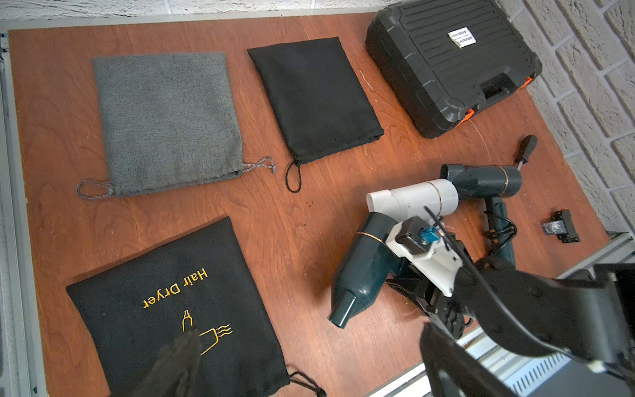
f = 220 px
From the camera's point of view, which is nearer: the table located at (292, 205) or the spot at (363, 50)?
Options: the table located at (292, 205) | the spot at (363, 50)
the table located at (292, 205)
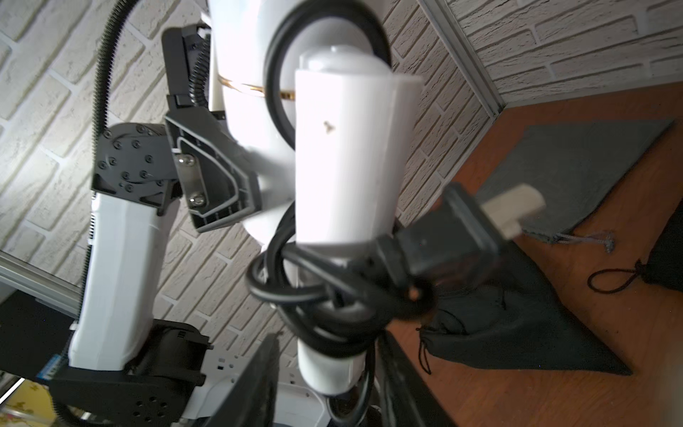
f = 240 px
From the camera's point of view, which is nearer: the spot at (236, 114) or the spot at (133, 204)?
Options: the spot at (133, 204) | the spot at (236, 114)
the spot at (236, 114)
